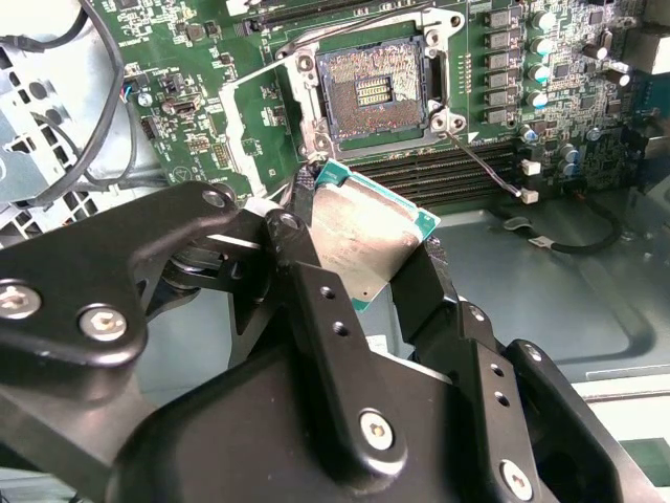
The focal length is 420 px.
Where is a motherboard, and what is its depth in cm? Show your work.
Location: (252, 89)
Opposite edges: (135, 104), (634, 104)
Apparent size = 634 − 135 = 499 px
Physical size ≈ 29.6 cm
Depth = focal length × physical size ÷ apparent size = 420 × 29.6 ÷ 499 = 24.9 cm
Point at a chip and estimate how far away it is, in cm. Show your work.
Location: (373, 84)
Opposite edges: (325, 97), (424, 81)
Apparent size = √((424 − 325)² + (97 − 81)²) = 100 px
Physical size ≈ 5.7 cm
Depth = focal length × physical size ÷ apparent size = 420 × 5.7 ÷ 100 = 23.9 cm
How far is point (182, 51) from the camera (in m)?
0.230
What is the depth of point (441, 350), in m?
0.112
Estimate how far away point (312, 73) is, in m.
0.232
